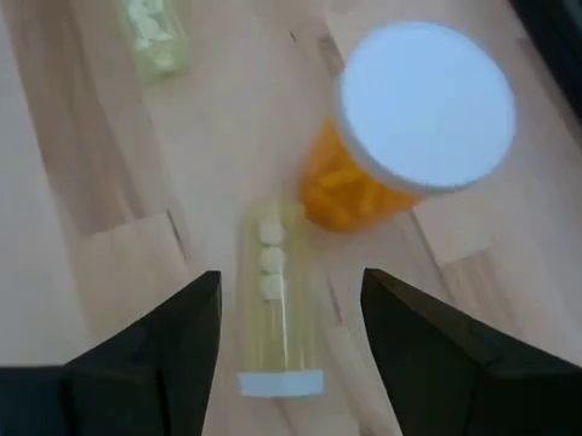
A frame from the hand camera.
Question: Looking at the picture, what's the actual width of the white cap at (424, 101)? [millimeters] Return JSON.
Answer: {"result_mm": 43}

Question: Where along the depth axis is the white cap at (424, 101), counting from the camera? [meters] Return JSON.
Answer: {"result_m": 0.091}

